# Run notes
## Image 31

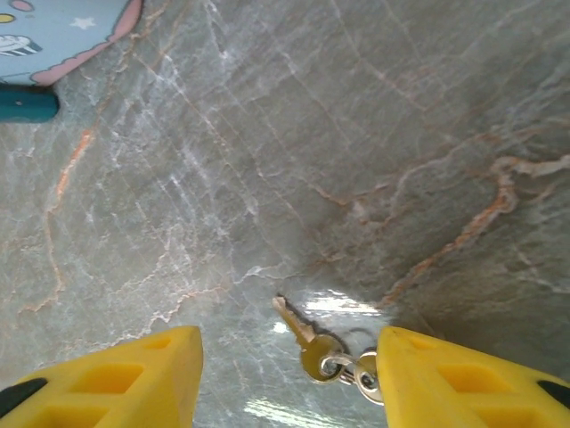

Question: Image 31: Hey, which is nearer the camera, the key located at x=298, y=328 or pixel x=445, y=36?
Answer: pixel x=445, y=36

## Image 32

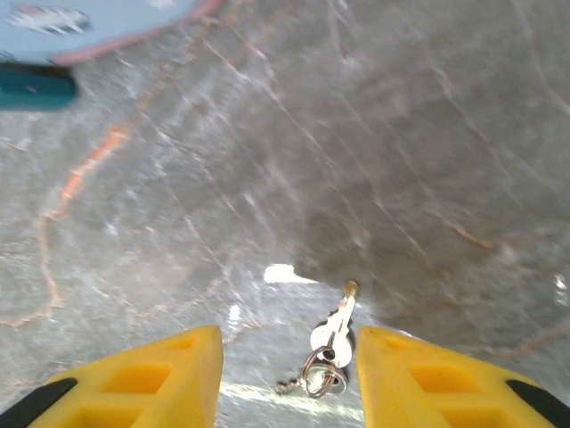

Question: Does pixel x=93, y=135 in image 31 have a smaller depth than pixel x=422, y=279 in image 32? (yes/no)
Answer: No

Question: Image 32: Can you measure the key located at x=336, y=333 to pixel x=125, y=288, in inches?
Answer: 3.7

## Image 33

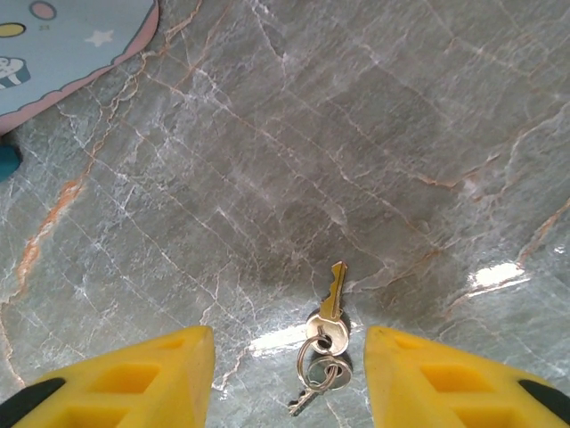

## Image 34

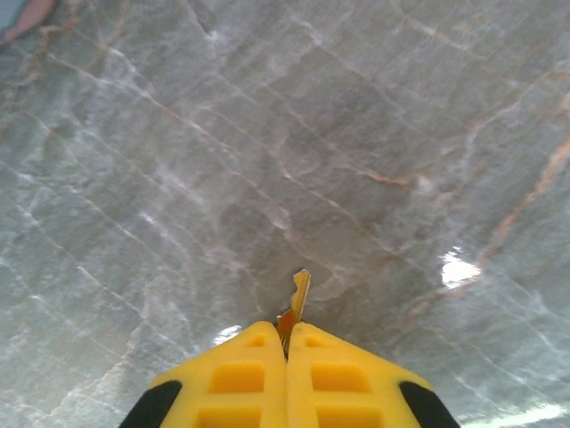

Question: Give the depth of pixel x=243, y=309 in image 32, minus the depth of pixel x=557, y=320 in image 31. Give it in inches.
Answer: 1.9

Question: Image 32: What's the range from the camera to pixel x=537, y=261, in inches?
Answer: 3.2

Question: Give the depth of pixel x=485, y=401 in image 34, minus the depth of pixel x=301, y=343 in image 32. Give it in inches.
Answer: -1.0

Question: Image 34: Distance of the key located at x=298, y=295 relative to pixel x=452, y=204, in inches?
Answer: 1.7

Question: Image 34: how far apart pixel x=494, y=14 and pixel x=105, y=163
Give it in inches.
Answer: 3.8

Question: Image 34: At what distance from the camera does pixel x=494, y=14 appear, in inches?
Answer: 2.8

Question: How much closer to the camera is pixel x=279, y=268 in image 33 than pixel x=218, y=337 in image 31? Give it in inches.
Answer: 1.1

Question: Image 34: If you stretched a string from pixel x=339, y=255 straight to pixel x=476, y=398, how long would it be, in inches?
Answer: 2.1

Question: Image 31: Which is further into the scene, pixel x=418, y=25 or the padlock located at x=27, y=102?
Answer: padlock located at x=27, y=102

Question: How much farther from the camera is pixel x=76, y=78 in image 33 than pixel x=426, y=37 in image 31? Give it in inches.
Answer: 1.1

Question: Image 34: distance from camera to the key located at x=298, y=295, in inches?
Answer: 3.6

